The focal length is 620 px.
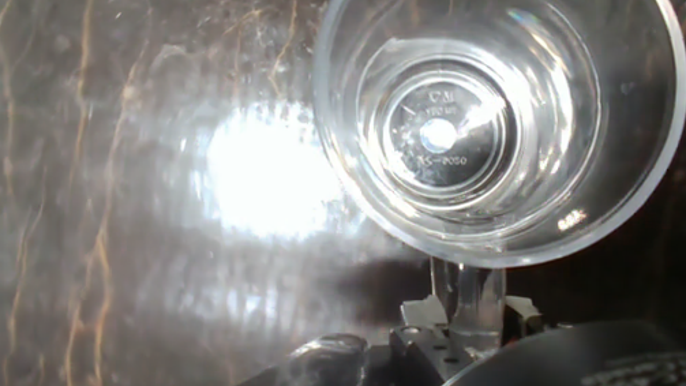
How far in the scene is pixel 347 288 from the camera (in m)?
0.330

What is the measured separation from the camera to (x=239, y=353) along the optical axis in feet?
1.088

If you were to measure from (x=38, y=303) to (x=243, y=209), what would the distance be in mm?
118

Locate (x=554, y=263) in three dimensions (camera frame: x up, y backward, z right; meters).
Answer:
(-0.038, -0.327, 0.112)

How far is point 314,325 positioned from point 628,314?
0.549ft

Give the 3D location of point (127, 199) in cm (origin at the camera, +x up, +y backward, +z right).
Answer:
(-0.4, -33.0, -11.3)

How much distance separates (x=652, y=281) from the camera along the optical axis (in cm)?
32.7

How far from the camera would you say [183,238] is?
1.083 ft

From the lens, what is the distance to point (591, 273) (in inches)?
12.89

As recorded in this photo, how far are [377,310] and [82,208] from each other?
0.164 m

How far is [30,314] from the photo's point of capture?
0.332m

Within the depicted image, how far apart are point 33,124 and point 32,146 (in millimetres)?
11

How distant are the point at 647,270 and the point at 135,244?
0.891 ft

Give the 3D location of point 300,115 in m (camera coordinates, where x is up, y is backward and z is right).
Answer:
(0.041, -0.327, -0.022)

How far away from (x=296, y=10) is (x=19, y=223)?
18.3cm

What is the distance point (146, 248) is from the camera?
0.330 m

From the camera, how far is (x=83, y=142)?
329 millimetres

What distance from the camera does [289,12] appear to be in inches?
12.79
